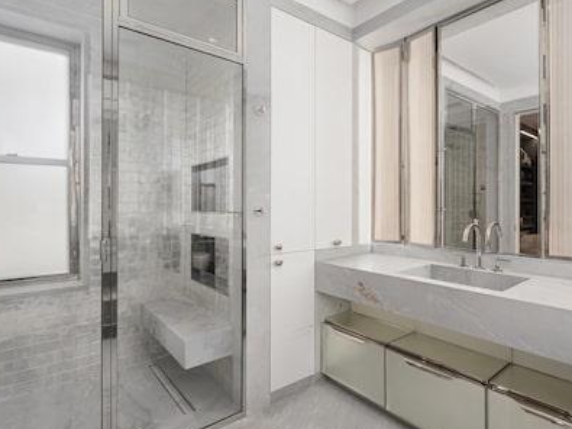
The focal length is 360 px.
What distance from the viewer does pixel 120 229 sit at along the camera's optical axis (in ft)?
6.01

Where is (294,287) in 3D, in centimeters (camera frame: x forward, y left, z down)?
(241, -8, 48)

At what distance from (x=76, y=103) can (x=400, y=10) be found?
197cm

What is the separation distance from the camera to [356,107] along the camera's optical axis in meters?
2.70

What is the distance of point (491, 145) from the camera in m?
2.03

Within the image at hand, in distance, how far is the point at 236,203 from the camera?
85.7 inches

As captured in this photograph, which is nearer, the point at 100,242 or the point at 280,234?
the point at 100,242

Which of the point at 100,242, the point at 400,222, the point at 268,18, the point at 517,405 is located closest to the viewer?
the point at 517,405

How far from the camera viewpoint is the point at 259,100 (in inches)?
86.7

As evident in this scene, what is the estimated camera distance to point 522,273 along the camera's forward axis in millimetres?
1905

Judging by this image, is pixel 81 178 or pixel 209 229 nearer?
pixel 81 178

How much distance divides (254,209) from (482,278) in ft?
4.68

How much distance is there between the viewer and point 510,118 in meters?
1.91

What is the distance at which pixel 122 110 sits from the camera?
181cm

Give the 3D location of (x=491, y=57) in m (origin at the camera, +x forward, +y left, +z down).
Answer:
(2.01, -1.26, -0.96)

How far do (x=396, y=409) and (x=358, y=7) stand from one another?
274 centimetres

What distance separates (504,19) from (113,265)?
8.20 feet

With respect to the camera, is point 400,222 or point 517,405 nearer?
point 517,405

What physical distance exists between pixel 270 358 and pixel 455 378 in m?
1.10

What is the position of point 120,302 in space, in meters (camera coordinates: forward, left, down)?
(1.85, 0.77, 0.41)

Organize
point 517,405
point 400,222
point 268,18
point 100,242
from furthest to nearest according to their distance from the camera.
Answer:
point 400,222
point 268,18
point 100,242
point 517,405

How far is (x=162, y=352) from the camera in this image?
6.38ft

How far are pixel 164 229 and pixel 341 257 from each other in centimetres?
127
